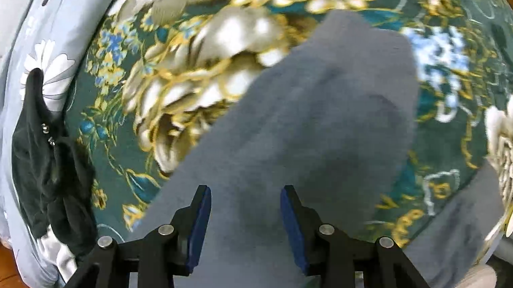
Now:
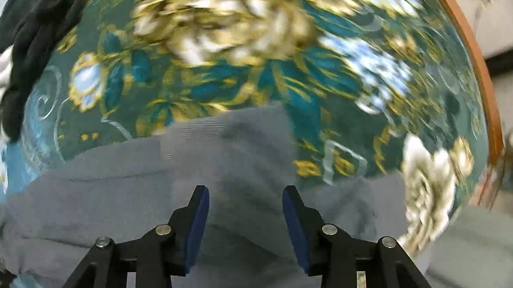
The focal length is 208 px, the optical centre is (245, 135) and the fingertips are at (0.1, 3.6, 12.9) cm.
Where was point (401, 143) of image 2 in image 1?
[483, 126]
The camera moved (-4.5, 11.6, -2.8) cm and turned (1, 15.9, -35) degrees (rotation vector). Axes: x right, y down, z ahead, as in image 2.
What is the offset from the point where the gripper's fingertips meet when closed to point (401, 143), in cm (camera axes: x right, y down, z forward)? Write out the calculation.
Match in image 1: (483, 126)
Lens distortion: too large to triangulate
Depth by eye ≈ 21.3 cm
Right of the camera ≈ 20.2 cm
Down from the camera ≈ 1.0 cm
Offset = (right, down, depth) - fingertips = (20.2, 1.0, 21.3) - (0.1, 3.6, 12.9) = (20.1, -2.6, 8.4) cm
If I closed now, would that point be between the fingertips? no
